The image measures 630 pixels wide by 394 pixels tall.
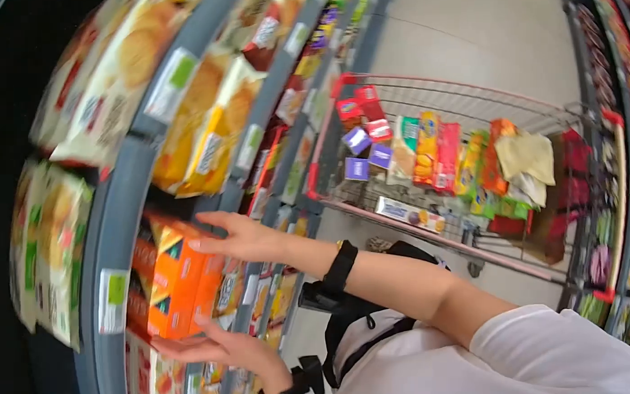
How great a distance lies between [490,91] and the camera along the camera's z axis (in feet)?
1.84

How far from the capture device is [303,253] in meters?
0.32

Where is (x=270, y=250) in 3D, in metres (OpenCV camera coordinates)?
(-0.053, 0.063, 0.324)

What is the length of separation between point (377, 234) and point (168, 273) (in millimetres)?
1005

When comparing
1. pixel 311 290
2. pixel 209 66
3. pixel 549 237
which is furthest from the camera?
pixel 549 237

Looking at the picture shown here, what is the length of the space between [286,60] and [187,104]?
0.797 feet

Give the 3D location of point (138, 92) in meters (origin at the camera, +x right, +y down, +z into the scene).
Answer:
(-0.185, -0.110, 0.232)

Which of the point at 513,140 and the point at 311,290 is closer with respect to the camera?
the point at 311,290

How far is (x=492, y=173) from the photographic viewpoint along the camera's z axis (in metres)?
0.61

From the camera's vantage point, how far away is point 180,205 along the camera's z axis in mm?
483

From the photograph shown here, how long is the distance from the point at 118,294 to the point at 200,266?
0.495 feet

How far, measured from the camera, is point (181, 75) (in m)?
0.27

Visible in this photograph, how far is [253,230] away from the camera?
33.8 centimetres

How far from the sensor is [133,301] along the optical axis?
347 millimetres

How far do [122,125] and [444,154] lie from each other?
2.490 ft

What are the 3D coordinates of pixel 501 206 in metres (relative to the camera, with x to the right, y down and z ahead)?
(0.513, 0.021, 0.642)

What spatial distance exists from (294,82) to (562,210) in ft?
2.59

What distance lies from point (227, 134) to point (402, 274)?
1.131 feet

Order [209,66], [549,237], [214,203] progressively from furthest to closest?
[549,237], [214,203], [209,66]

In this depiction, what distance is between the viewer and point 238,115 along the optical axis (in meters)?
0.45

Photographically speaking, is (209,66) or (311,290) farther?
(209,66)

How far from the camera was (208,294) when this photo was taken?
0.42 m
